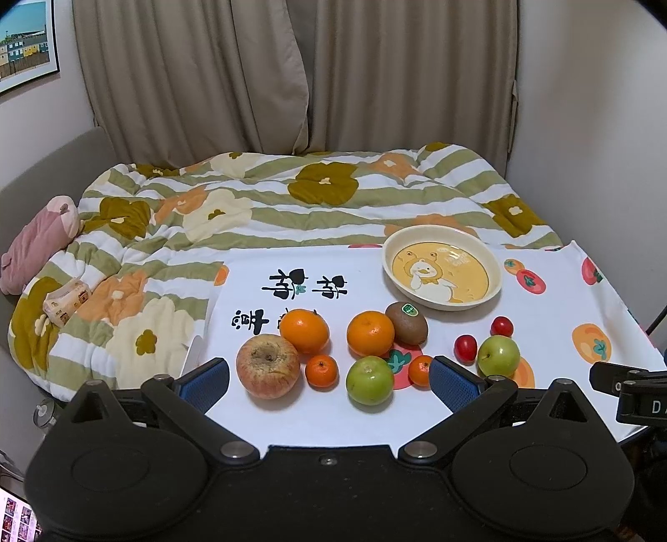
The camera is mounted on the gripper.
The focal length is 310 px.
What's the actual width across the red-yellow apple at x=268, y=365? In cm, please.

The real width of the red-yellow apple at x=268, y=365 is roughly 7.0 centimeters.

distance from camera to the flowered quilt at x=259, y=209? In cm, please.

The flowered quilt at x=259, y=209 is at a depth of 99.3 centimeters.

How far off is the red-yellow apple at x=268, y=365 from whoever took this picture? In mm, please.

In this image, the depth of the red-yellow apple at x=268, y=365 is roughly 315 millimeters.

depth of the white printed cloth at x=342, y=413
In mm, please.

The camera sees the white printed cloth at x=342, y=413 at a depth of 332 millimeters.

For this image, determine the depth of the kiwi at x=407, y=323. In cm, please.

The estimated depth of the kiwi at x=407, y=323 from the camera is 37.8 centimeters.

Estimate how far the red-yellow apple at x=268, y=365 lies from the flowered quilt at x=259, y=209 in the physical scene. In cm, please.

The estimated distance from the red-yellow apple at x=268, y=365 to the flowered quilt at x=259, y=209 is 77.9 centimeters.

